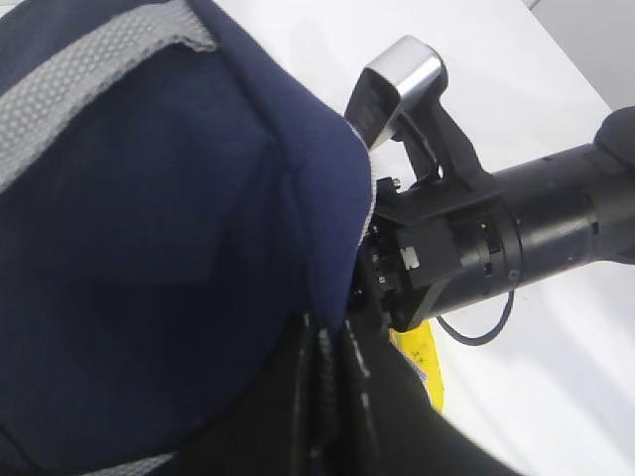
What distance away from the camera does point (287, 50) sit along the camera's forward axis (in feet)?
1.541

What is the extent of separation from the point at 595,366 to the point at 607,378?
15 millimetres

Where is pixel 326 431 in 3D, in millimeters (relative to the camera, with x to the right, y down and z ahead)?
(2, 39, 91)

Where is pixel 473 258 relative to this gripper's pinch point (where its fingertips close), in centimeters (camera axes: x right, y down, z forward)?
(6.3, -2.0, 8.7)

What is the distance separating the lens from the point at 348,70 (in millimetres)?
493

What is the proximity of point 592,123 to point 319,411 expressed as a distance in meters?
0.676

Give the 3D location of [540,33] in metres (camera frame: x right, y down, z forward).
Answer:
(0.312, -0.264, 0.691)

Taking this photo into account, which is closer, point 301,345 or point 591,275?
point 301,345

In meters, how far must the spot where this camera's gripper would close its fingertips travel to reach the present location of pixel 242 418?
0.048

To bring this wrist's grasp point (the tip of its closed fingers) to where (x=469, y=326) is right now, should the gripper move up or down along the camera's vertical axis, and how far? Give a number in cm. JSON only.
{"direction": "down", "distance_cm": 5.4}

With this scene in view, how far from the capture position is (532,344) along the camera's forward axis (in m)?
0.435

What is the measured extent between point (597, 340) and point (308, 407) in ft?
1.572

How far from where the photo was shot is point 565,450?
0.400 meters

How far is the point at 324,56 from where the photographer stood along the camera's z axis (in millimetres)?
488

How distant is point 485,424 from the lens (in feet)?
1.250

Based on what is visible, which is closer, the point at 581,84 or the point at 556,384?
the point at 556,384

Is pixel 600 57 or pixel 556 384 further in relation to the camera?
pixel 600 57

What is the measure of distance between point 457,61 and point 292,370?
1.843 ft

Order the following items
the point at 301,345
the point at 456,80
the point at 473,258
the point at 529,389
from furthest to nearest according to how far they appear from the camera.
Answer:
1. the point at 456,80
2. the point at 529,389
3. the point at 473,258
4. the point at 301,345

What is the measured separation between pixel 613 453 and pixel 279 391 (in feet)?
1.500

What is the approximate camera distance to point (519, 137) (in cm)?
56.3

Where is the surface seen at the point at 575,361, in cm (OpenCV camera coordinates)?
(23.5, 12.7, 44.7)

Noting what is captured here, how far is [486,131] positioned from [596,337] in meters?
0.237

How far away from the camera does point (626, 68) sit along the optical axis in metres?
0.703

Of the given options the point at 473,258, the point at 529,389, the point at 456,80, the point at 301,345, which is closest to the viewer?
the point at 301,345

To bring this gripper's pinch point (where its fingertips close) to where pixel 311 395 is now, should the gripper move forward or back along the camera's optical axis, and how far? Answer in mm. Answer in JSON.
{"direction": "back", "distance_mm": 32}

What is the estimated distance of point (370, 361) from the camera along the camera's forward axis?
9.2cm
